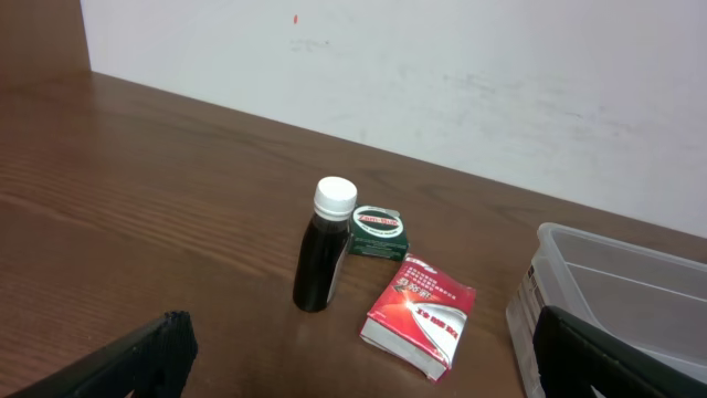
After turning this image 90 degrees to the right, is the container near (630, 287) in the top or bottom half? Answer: bottom
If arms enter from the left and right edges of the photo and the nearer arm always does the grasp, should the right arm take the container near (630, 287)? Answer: yes
